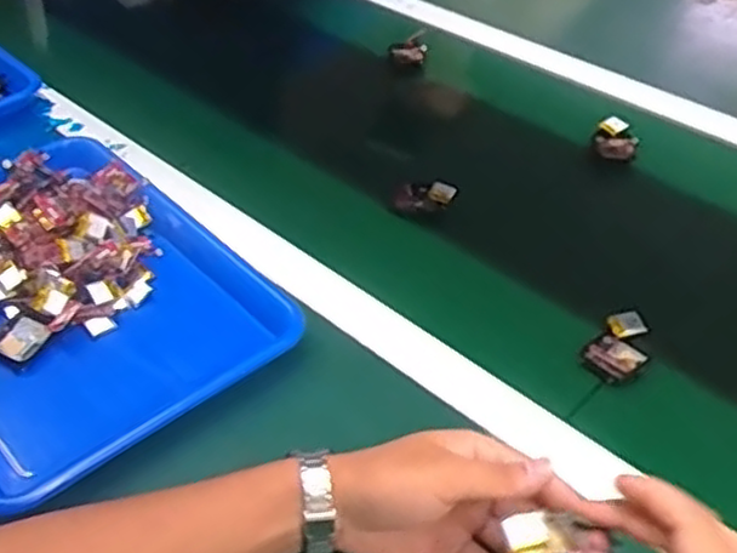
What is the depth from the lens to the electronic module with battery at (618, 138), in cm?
79.3
